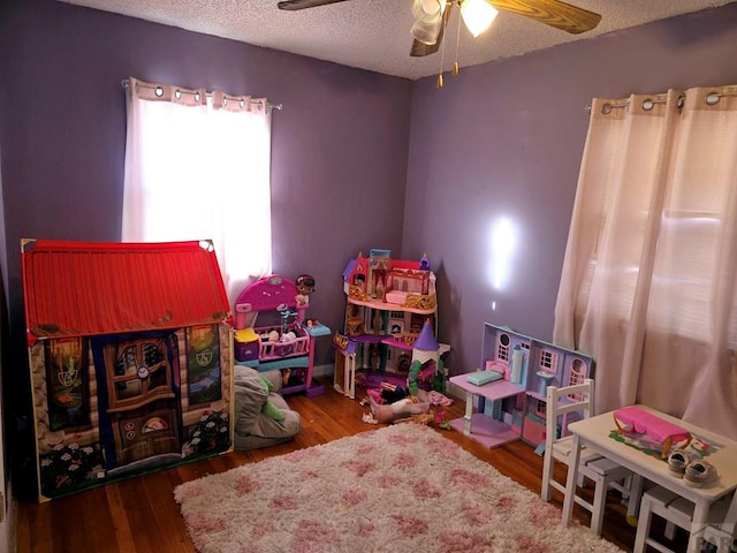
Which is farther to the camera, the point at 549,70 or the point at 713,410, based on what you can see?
the point at 549,70

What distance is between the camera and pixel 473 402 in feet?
10.1

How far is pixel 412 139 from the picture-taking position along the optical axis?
3.96 m

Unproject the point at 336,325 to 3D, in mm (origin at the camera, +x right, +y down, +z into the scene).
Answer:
(-257, 398, 3949)

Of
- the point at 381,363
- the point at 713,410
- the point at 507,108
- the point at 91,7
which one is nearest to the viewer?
the point at 713,410

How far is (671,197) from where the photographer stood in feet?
7.52

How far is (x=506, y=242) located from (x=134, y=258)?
2242 mm

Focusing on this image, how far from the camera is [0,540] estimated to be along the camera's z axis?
4.75 feet

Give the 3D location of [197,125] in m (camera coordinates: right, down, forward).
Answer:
(-1.05, -0.93, 2.99)

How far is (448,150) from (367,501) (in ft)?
8.09

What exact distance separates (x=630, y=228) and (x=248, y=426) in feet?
7.65

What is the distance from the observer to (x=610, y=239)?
2521 mm

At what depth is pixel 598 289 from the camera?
2.59 metres

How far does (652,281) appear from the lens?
7.86 feet

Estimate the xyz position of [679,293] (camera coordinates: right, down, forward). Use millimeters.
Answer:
(1475, 79, 2303)

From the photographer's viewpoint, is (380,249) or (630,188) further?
(380,249)

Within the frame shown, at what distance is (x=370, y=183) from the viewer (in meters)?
3.88

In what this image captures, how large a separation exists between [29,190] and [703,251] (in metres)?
3.39

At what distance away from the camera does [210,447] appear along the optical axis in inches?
105

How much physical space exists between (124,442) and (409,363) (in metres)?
2.06

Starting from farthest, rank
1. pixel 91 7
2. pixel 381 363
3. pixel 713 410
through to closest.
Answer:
pixel 381 363
pixel 91 7
pixel 713 410

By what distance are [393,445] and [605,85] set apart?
2332mm
